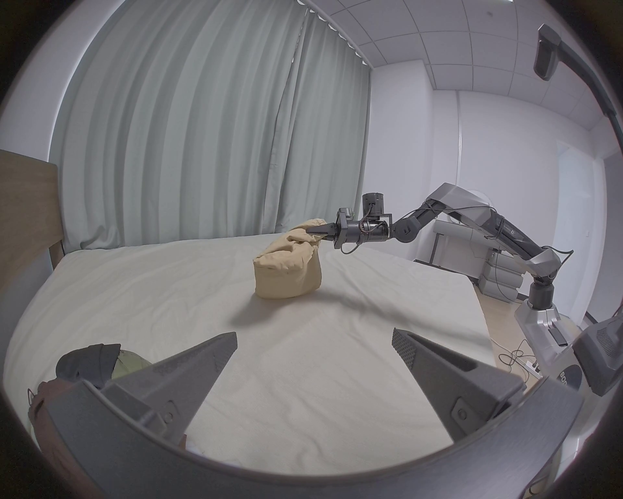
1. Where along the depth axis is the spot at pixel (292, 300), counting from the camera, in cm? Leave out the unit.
48.8
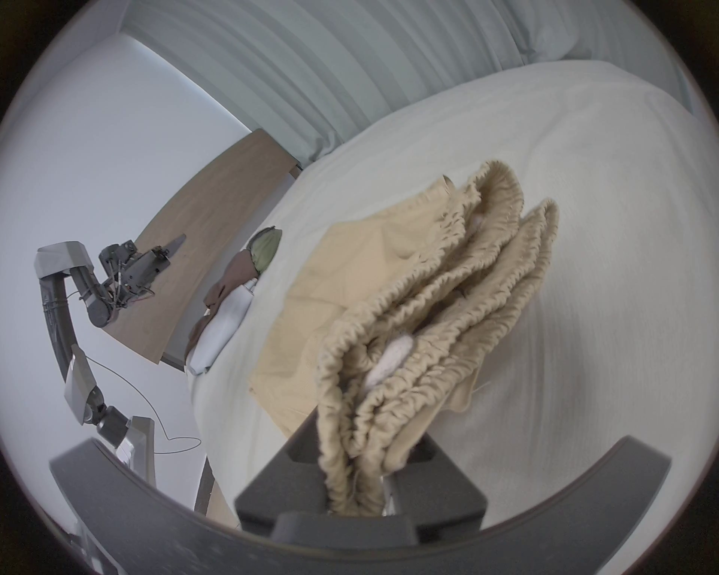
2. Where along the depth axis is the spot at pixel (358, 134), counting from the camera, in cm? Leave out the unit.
95.4
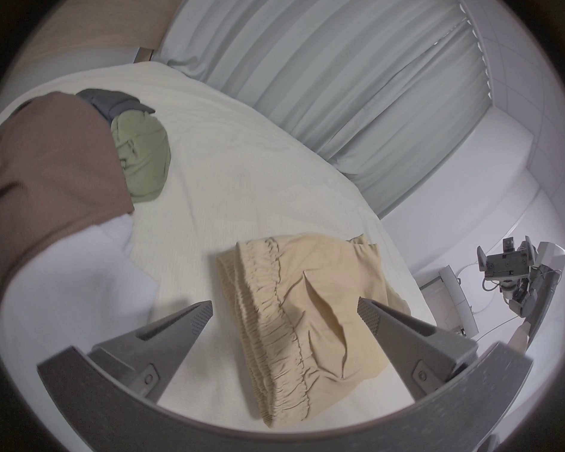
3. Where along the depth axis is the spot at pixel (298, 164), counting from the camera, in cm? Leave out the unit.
55.8
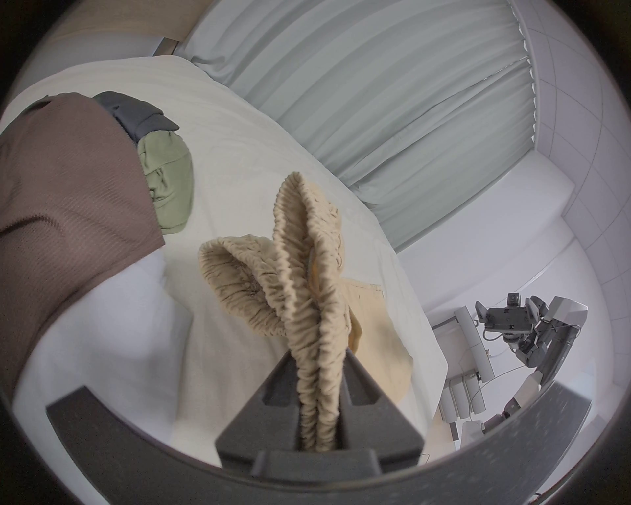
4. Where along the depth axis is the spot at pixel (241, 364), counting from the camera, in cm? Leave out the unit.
13.6
